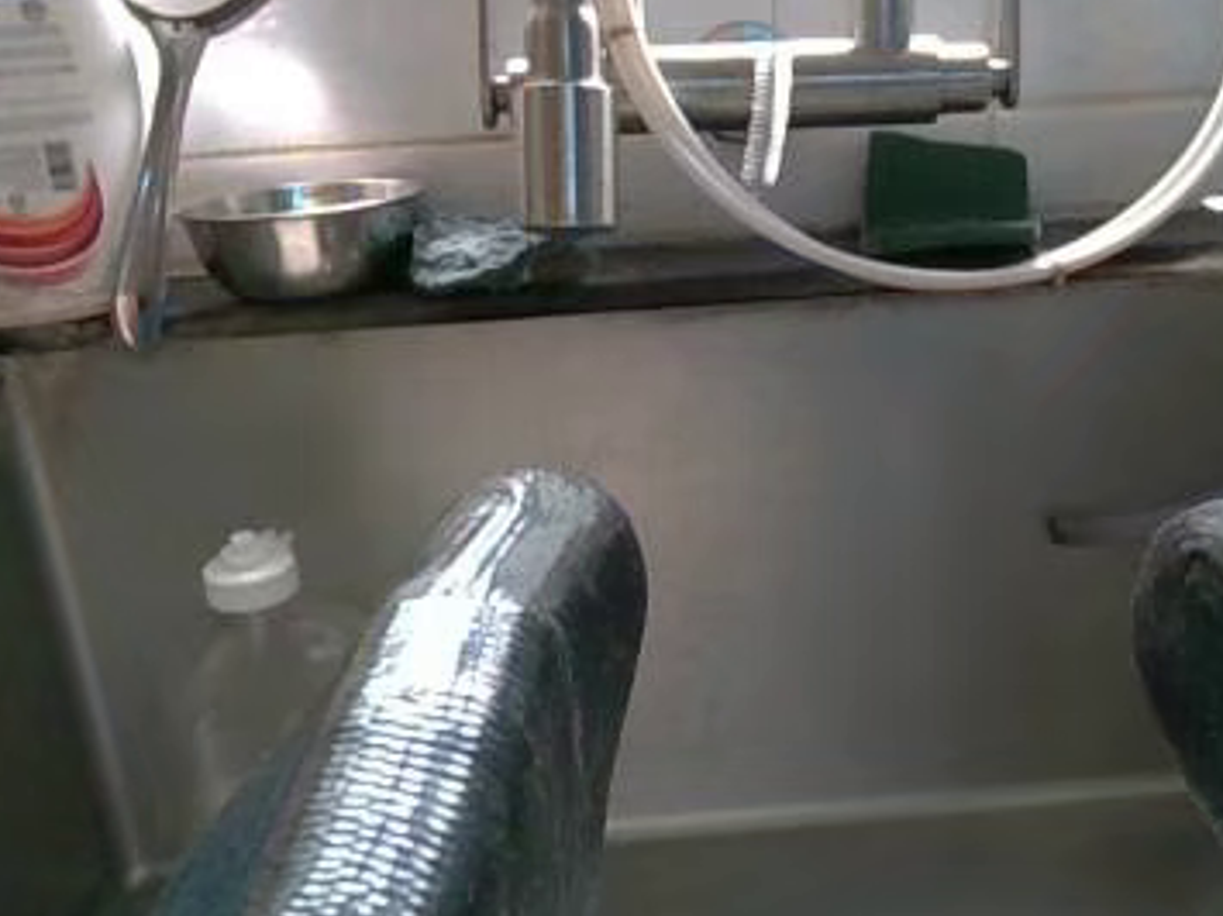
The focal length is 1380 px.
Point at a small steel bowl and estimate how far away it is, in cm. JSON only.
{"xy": [311, 239], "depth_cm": 47.2}
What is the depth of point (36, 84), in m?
0.45
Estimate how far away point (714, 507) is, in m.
0.51
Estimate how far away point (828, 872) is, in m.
0.53
